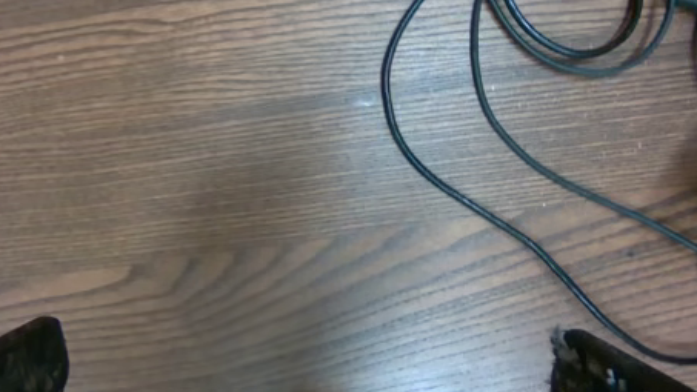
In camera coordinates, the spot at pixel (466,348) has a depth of 0.333 m.
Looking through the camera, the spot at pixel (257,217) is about 0.319 m away.
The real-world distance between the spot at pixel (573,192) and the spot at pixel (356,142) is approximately 0.140 m.
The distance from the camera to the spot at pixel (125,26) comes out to 0.302 m.
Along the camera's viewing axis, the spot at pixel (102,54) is 0.304 m out.
